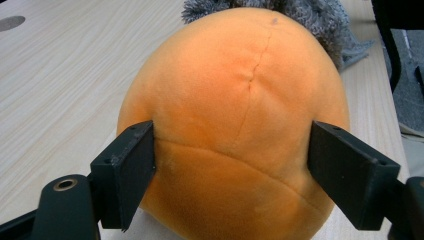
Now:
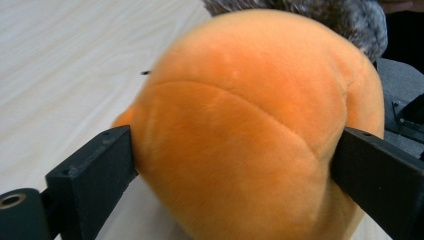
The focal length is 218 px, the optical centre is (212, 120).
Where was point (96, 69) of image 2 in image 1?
[117, 88]
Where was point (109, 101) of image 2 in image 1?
hidden
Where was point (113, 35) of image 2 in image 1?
[128, 55]
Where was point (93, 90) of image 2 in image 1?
[116, 106]
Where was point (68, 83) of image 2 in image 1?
[95, 103]
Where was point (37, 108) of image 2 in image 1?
[73, 128]
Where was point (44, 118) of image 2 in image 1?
[80, 135]
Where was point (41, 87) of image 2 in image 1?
[75, 110]
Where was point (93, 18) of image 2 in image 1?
[110, 43]
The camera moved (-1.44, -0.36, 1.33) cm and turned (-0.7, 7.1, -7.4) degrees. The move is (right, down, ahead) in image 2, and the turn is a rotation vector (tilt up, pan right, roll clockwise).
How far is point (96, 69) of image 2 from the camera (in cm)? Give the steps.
Match in image 1: (117, 88)
Lens distortion: small
Corrected for the turn = (117, 88) rotated by (0.7, -7.1, 7.4) degrees = (88, 69)
Shift in x = 88 - 96 = -8 px, too small to triangulate
Depth ≈ 19.9 cm
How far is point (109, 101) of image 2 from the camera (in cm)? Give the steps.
Match in image 1: hidden, so can't triangulate
Depth ≈ 17.8 cm
